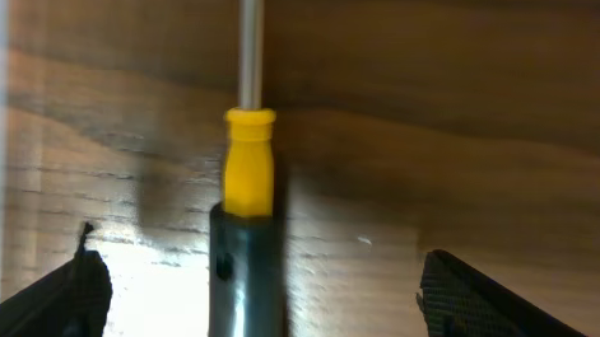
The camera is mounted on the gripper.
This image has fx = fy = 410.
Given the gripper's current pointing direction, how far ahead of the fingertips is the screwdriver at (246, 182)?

0.4 in.

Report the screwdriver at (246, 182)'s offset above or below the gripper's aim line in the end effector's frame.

Up 0.8 in.

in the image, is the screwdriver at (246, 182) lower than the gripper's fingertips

No.

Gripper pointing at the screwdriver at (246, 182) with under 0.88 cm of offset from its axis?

No.

